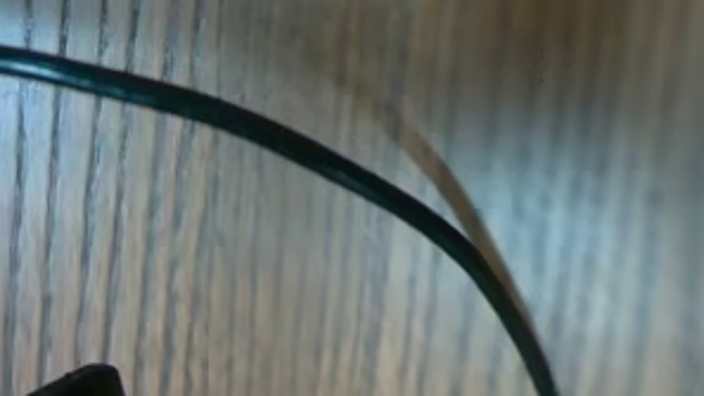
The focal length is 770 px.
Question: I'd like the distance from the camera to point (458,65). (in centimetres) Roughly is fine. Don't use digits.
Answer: sixteen centimetres

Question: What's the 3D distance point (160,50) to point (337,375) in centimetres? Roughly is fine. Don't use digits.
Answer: eight centimetres

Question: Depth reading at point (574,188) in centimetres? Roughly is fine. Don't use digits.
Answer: seventeen centimetres

